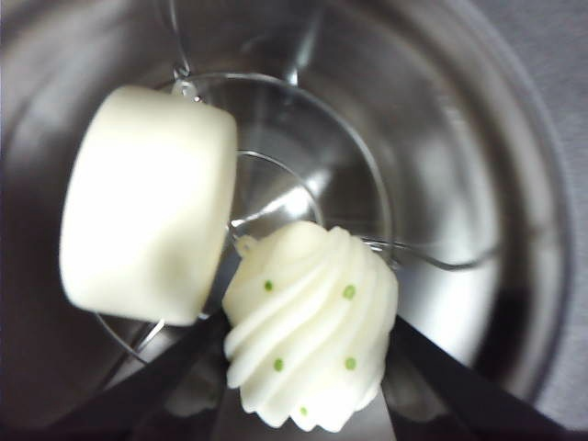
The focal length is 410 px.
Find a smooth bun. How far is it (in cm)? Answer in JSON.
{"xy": [148, 207], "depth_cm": 9.5}
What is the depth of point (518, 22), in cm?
21.5
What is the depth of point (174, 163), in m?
0.096
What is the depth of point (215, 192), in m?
0.101
